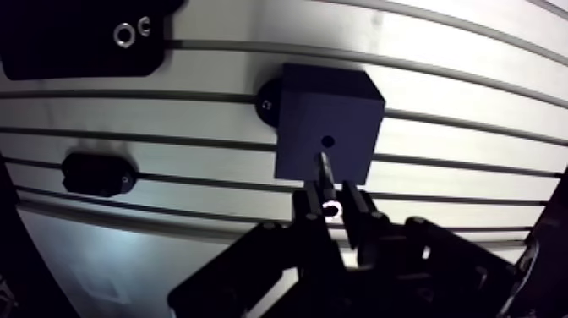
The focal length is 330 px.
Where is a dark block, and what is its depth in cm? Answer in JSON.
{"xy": [332, 101], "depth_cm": 21.9}
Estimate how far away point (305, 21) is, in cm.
25.4
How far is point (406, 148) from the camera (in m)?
0.315
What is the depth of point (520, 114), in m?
0.281
